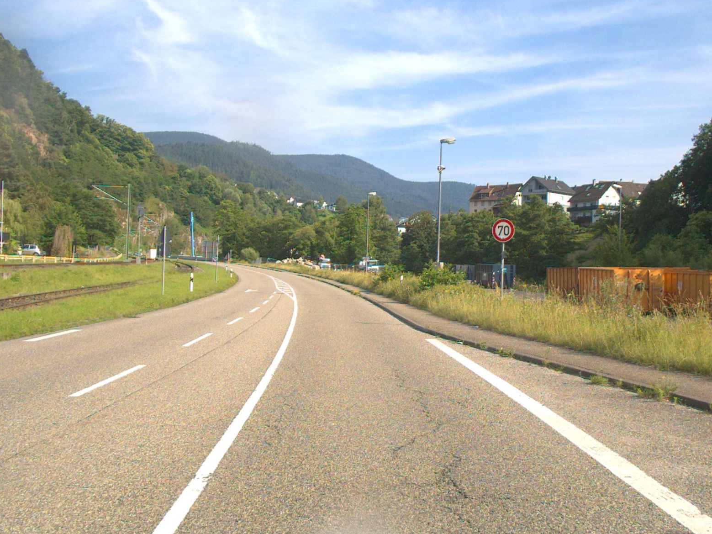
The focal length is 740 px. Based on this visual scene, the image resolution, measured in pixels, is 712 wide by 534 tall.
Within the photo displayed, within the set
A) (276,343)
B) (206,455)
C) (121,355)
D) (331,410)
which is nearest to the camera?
(206,455)

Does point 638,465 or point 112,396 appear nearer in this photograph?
point 638,465

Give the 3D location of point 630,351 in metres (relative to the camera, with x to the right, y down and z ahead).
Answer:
(4.53, 1.34, 12.03)

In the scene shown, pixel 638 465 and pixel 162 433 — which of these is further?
pixel 162 433

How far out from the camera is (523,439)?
695cm

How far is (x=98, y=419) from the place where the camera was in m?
8.06

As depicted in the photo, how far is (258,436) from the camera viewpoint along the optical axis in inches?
280

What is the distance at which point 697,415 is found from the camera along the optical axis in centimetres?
803

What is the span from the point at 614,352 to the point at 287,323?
1241cm

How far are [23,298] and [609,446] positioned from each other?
1244 inches

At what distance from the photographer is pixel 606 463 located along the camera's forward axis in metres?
5.90

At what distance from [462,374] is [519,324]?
6.28m

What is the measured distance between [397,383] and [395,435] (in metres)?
3.51

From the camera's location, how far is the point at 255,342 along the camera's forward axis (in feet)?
54.7

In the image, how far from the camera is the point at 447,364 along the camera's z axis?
1256 cm

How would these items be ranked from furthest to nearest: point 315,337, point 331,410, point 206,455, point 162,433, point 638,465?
point 315,337, point 331,410, point 162,433, point 206,455, point 638,465

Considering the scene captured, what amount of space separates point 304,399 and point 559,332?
7.48m

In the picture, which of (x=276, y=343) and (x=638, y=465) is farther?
(x=276, y=343)

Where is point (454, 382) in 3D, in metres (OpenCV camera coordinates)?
(1.42, 1.58, 10.60)

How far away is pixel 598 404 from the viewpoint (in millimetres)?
8721

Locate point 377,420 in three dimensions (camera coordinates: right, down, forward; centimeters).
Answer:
(24, 156, 791)

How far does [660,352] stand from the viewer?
1157cm

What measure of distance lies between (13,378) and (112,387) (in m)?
1.93
